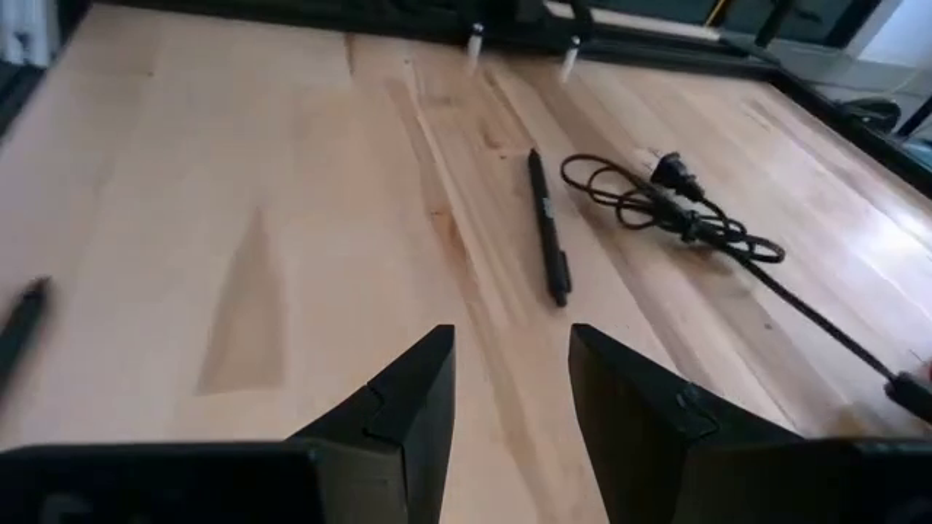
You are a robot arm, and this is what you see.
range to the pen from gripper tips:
180 mm
